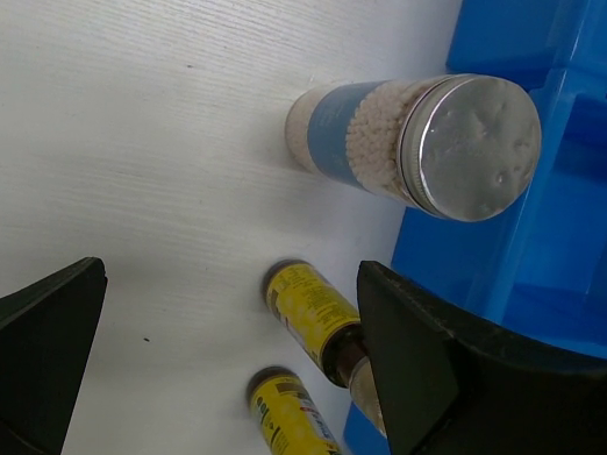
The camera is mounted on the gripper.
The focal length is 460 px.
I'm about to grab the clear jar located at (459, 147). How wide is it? 0.052 m
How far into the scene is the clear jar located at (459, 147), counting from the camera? 0.172 m
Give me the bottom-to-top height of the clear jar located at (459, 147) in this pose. 0.148 m
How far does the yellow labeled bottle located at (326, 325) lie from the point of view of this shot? 0.244 m
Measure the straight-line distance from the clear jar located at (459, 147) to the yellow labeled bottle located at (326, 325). 0.117 m
